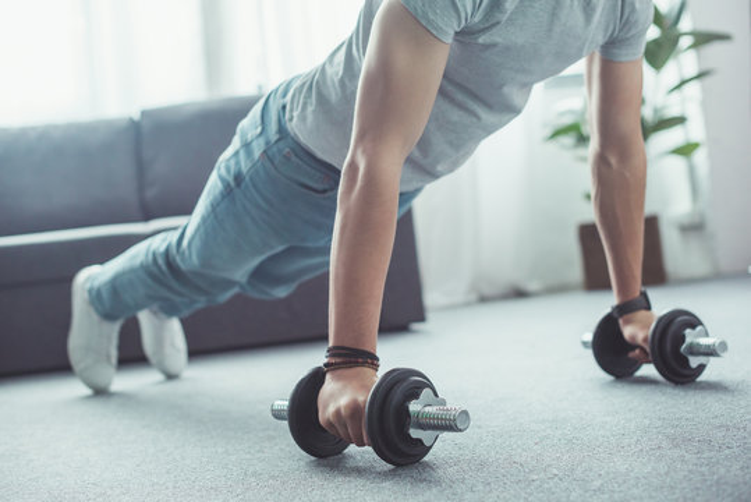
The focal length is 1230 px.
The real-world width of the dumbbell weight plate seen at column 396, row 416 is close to 13 cm.
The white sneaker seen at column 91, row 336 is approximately 11 cm in width.
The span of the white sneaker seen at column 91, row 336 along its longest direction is 26 cm.
